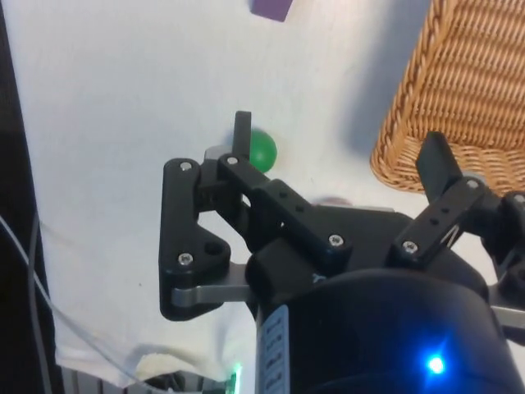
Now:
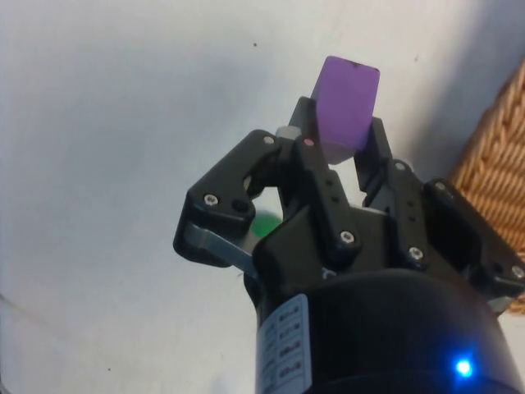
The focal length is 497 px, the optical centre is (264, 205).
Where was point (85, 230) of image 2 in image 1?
[101, 156]
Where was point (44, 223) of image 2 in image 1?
[67, 152]
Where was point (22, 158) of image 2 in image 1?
[41, 94]
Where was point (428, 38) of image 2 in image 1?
out of view
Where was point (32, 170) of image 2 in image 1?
[50, 104]
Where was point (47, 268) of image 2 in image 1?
[75, 192]
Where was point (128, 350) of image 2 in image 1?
[152, 266]
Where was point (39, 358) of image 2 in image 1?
[79, 276]
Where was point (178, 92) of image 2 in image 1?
[161, 21]
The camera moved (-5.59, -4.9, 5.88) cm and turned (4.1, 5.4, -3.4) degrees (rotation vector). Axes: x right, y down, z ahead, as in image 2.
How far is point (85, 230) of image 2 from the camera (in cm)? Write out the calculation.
Match in image 1: (101, 156)
Lens distortion: small
With the camera's turn undone = (101, 156) rotated by (-4.1, -5.4, 3.4) degrees = (51, 179)
Shift in y = 179 - 230 = -51 px
Pixels from centre = 179 - 205 = -26 px
Depth = (focal length × move down - pixels from centre × move ahead) / shift = (497 × (-4.9) - (-26) × 5.88) / (-51) = (-2435.3 - (-152.88)) / (-51) = -2282.42 / (-51) = 44.8 cm
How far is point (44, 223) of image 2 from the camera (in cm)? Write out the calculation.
Match in image 1: (67, 152)
Lens distortion: small
With the camera's turn undone = (67, 152) rotated by (-4.1, -5.4, 3.4) degrees = (15, 173)
Shift in y = 173 - 223 = -50 px
Pixels from centre = 173 - 205 = -32 px
Depth = (focal length × move down - pixels from centre × move ahead) / shift = (497 × (-4.9) - (-32) × 5.88) / (-50) = (-2435.3 - (-188.16)) / (-50) = -2247.14 / (-50) = 44.9 cm
